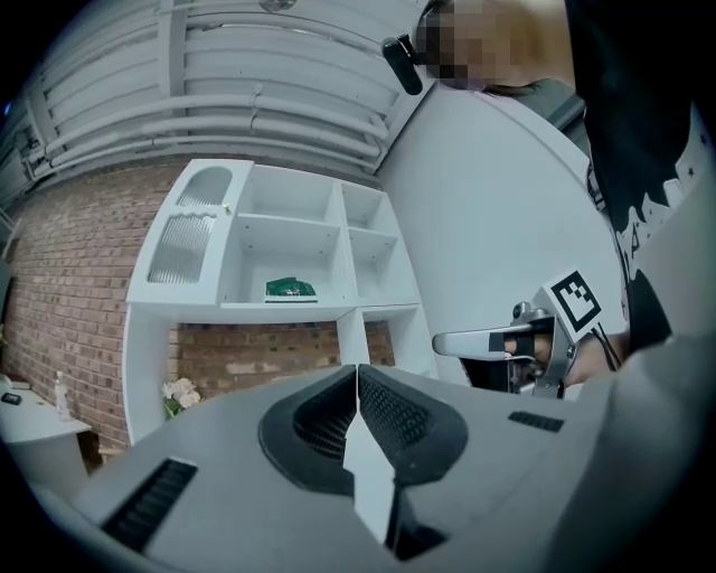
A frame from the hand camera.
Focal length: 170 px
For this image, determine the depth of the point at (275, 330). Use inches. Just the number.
26.8

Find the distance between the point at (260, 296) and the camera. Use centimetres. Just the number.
65.0

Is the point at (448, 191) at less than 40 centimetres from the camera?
No

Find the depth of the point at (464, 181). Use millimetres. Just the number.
779

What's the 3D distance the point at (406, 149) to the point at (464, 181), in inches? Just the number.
27.3

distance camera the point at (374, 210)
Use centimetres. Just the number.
96.5

